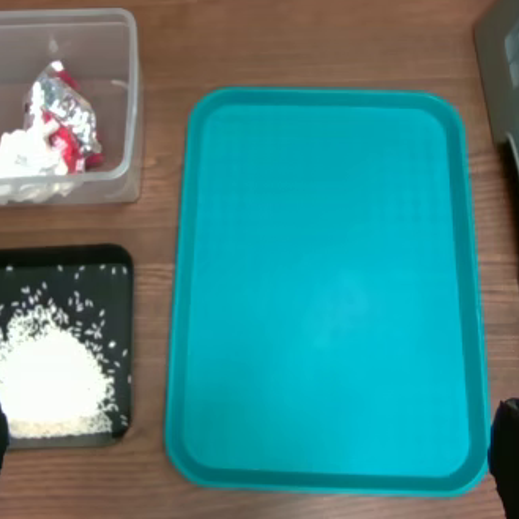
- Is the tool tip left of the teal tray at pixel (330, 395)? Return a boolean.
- true
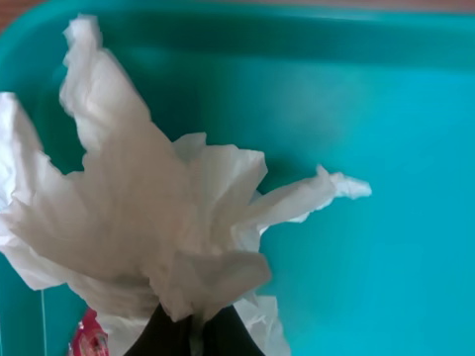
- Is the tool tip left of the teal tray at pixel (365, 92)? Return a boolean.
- true
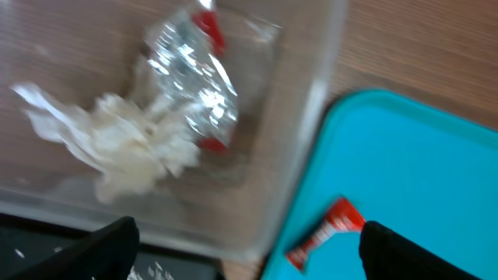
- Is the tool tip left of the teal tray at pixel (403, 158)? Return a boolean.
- true
